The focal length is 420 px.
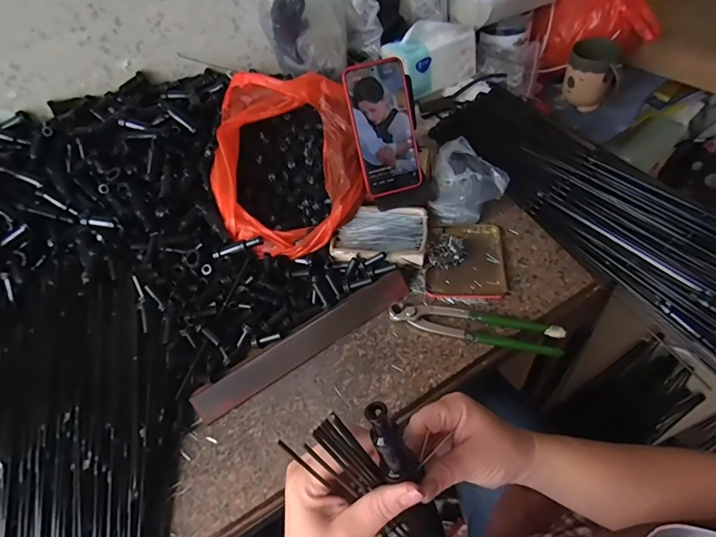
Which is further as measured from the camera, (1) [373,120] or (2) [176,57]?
(2) [176,57]

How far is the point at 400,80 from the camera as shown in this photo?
0.52 metres

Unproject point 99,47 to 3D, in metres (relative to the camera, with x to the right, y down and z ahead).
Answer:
(-0.401, -0.344, 0.658)

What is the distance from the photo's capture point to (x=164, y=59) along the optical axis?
71.3 cm

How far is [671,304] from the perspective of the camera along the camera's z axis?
1.523 feet

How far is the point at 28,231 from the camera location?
582 millimetres

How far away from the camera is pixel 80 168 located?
63.6cm

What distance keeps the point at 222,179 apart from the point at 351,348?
0.29 metres

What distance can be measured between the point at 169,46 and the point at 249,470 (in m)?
0.67

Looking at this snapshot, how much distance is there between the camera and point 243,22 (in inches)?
28.97

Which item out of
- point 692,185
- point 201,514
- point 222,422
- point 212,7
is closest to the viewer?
point 201,514

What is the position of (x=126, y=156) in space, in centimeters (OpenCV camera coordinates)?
(-33.7, -16.3, 61.7)

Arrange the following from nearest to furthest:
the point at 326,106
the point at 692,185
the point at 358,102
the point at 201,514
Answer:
1. the point at 201,514
2. the point at 358,102
3. the point at 326,106
4. the point at 692,185

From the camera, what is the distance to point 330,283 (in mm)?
541

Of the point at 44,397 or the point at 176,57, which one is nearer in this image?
the point at 44,397

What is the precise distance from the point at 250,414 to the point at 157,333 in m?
0.15

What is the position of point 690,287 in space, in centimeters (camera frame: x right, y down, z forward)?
(36.8, 2.1, 45.6)

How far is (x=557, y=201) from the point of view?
0.56m

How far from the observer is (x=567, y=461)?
0.32 metres

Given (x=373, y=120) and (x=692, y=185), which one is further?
(x=692, y=185)

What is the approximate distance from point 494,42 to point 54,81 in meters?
0.74

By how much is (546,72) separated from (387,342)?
0.67 metres

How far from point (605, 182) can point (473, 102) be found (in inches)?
9.67
